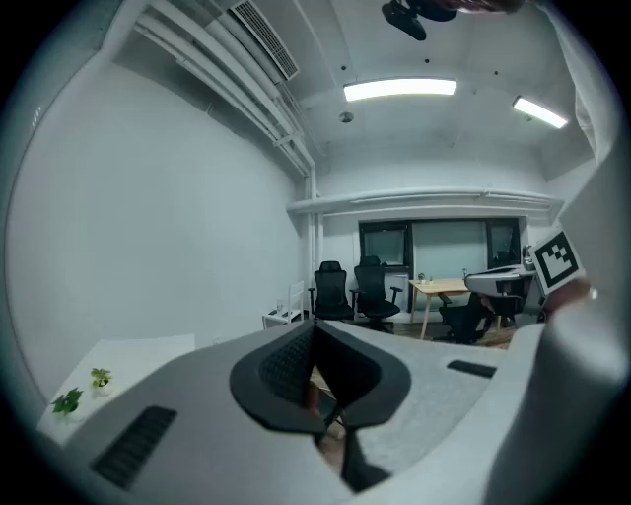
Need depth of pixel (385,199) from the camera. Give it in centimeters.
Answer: Approx. 212.0 cm.
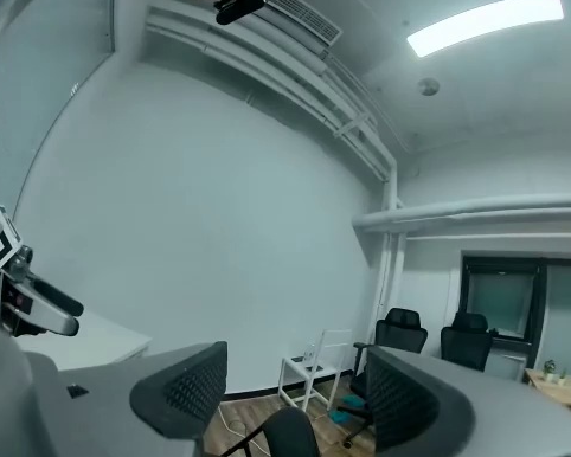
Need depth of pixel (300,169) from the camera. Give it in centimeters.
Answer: Approx. 184.2 cm.
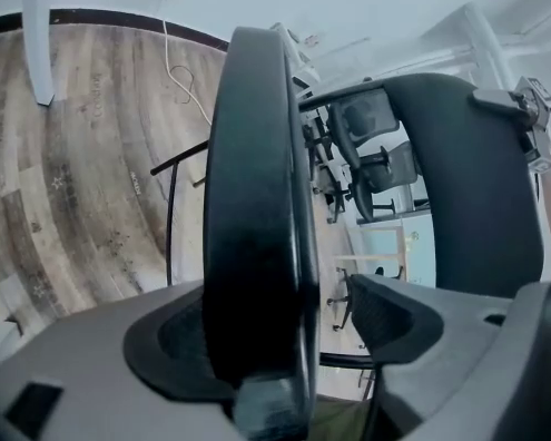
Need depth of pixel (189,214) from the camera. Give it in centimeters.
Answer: Approx. 69.6 cm.
